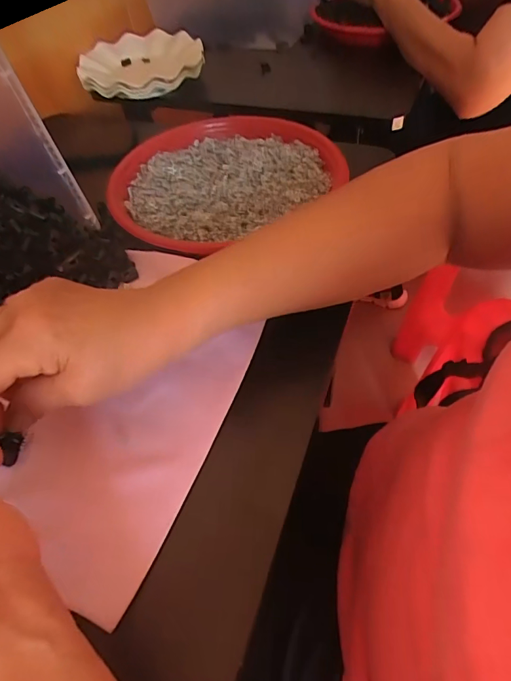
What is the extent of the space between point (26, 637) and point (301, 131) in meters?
0.49

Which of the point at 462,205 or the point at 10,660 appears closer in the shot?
the point at 10,660

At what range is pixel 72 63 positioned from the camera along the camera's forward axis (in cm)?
60.6

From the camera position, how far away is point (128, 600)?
0.23 m

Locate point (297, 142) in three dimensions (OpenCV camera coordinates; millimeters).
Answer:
(47, -222, 489)

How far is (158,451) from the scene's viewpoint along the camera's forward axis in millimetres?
284

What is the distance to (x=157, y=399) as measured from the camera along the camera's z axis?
30.9 cm

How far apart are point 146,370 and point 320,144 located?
1.100ft

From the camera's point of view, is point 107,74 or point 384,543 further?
point 107,74

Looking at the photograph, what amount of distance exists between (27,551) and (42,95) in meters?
0.63

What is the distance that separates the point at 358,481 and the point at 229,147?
0.39 m

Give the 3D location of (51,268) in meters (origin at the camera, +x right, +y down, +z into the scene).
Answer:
(-0.178, -0.063, 0.381)

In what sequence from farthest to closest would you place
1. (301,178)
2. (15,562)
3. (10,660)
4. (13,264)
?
(301,178) > (13,264) > (15,562) > (10,660)

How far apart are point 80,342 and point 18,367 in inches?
1.35

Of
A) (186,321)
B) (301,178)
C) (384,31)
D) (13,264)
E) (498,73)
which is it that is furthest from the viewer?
(384,31)

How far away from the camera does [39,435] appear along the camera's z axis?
11.85 inches

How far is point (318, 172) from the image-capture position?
449mm

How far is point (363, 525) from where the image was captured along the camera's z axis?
35.7 cm

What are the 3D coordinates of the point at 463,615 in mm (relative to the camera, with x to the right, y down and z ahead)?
(83, 109, 174)

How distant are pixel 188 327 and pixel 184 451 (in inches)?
3.23

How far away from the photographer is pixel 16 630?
157 millimetres

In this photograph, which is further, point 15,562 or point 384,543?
point 384,543

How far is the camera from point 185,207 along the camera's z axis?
0.44 meters
